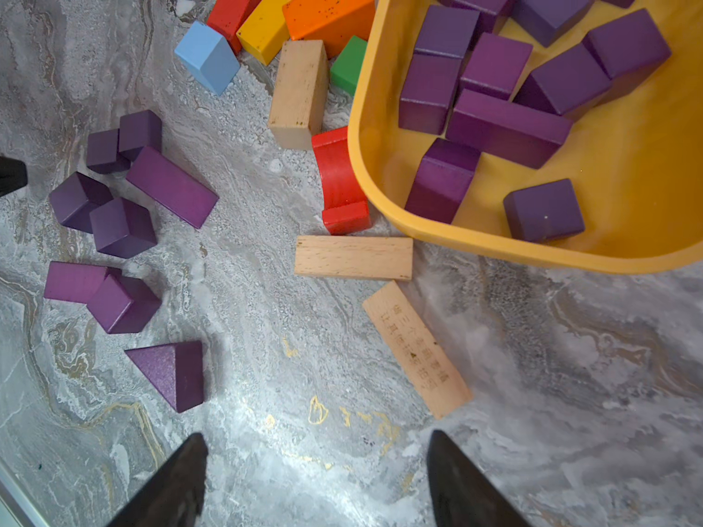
(1) The tan blocks doesn't move. Which way, right or left, does the storage bin at pixel (x=492, y=249) need to travel in the image to reach it?
Solution: Left
(2) to bring the tan blocks to the storage bin at pixel (x=492, y=249), closer to camera or farther from camera?
Solution: Closer
